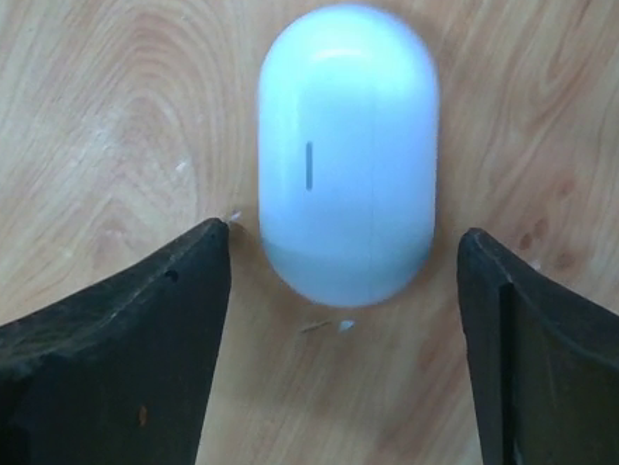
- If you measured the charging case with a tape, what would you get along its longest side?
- 7 centimeters or so.
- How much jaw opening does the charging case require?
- Probably around 4 centimeters.
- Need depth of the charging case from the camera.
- Roughly 13 centimeters from the viewpoint.
